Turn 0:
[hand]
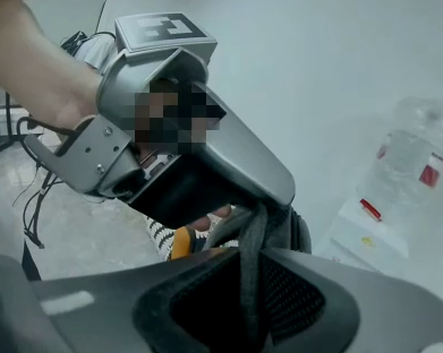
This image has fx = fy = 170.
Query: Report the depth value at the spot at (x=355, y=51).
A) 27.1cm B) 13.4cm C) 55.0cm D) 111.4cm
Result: C
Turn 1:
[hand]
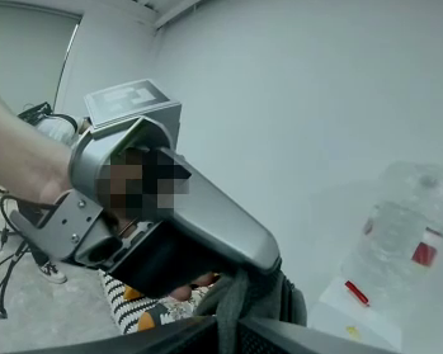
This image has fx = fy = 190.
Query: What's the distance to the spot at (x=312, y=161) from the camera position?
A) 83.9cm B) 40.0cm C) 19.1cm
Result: A
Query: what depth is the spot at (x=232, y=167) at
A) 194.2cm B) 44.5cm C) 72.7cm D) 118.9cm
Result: D
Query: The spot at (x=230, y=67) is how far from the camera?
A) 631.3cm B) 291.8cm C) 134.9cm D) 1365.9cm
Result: C
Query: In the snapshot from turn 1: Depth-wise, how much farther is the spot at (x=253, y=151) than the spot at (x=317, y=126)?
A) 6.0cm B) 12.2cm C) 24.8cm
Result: C
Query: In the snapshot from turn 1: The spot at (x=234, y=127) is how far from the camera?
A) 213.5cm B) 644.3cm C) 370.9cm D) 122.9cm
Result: D
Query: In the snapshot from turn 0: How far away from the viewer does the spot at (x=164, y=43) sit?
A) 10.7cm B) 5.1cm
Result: A
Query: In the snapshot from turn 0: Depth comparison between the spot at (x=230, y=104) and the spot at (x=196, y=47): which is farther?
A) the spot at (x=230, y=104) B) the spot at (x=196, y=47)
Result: A
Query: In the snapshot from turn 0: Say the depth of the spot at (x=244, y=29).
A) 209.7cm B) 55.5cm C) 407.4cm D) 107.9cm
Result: D
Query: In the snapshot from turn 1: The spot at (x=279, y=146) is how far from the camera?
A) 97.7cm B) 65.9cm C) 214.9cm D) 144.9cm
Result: A
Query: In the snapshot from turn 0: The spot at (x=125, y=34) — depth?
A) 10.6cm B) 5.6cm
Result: A
